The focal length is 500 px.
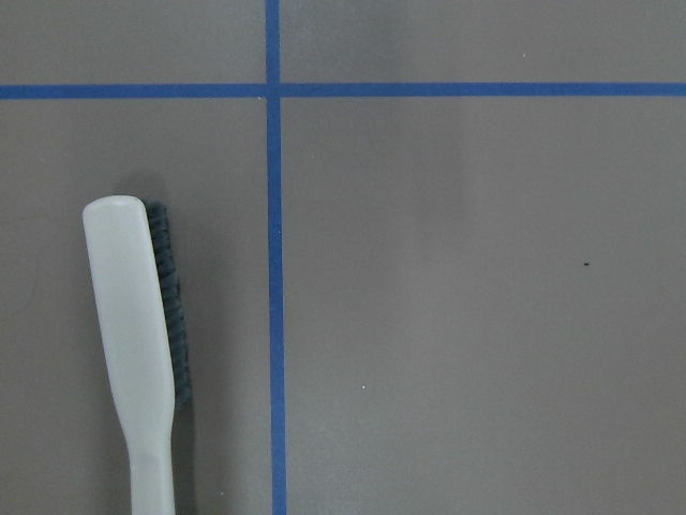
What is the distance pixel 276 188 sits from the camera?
0.36 m

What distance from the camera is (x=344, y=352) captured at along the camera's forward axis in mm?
360

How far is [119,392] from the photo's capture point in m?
0.30

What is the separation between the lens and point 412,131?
0.36 meters

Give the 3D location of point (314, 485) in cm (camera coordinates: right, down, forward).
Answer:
(-2.1, 16.6, 35.8)

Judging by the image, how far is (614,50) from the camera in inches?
14.67

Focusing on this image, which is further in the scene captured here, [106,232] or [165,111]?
[165,111]

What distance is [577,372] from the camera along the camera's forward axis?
14.49 inches

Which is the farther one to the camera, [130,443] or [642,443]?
[642,443]

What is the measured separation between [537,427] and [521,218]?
6.10 inches

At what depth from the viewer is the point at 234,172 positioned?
35.9 cm

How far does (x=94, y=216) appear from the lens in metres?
0.30

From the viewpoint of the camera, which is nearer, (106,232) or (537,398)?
(106,232)

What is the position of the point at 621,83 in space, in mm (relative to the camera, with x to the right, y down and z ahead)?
(209, -130, 373)

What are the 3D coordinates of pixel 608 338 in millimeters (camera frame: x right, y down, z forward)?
(197, 62, 369)

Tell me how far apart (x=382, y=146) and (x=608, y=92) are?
176mm

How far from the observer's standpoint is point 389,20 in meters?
0.36

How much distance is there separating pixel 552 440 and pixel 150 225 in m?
0.33

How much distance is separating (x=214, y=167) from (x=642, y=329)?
0.34 meters

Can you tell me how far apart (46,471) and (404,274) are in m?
0.29

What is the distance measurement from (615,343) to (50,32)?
18.54 inches
